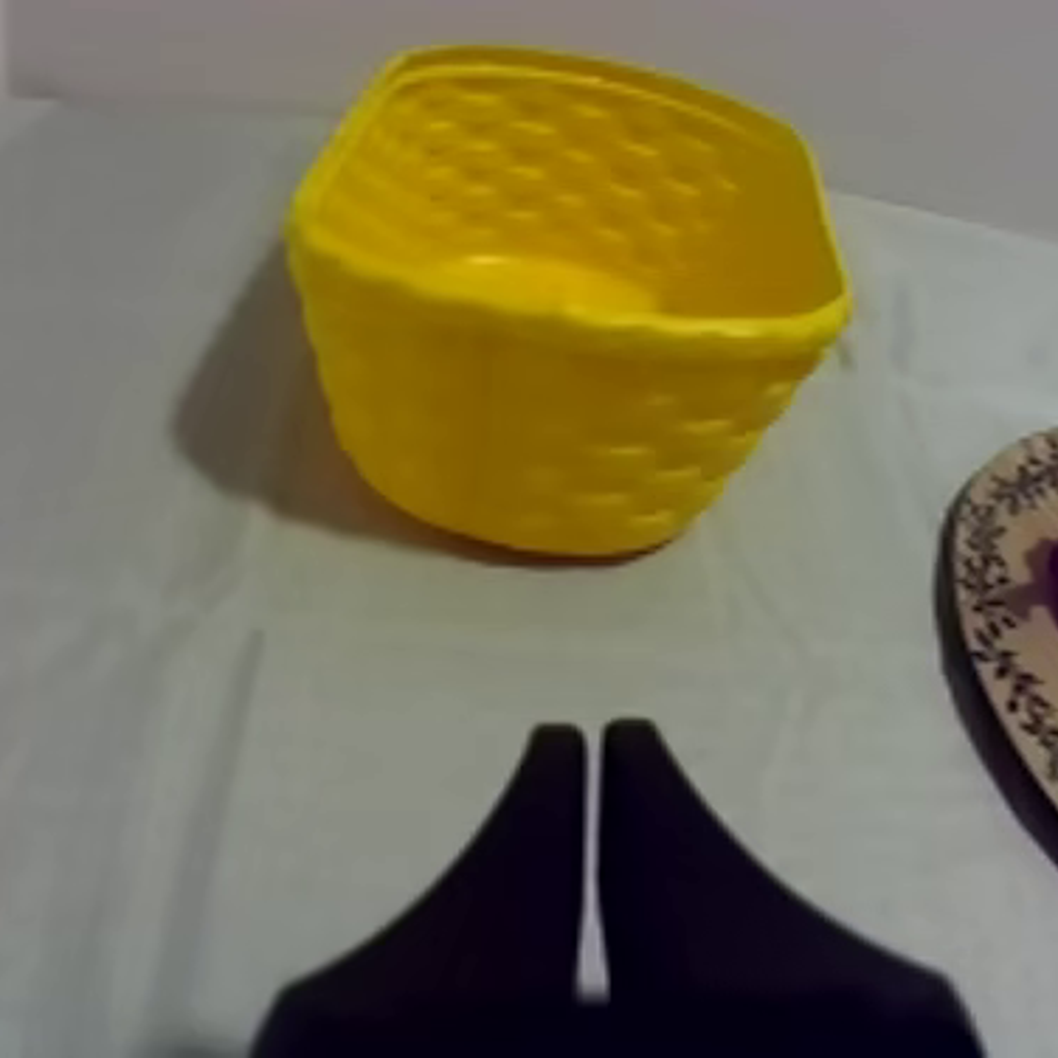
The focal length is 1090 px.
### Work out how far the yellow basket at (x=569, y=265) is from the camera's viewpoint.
544 mm

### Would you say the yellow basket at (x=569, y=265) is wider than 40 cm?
nope

